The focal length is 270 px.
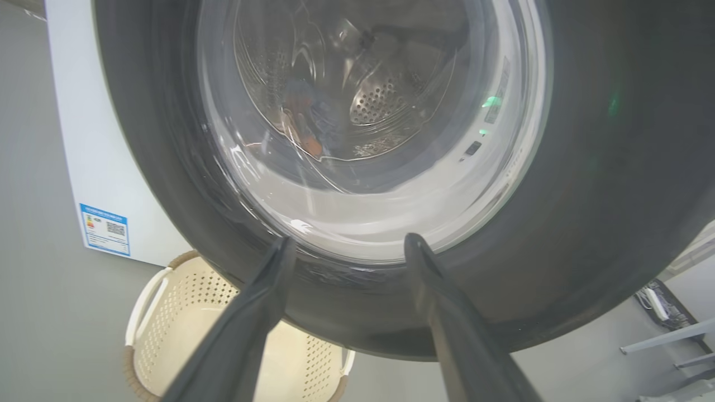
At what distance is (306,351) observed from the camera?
42.4 centimetres
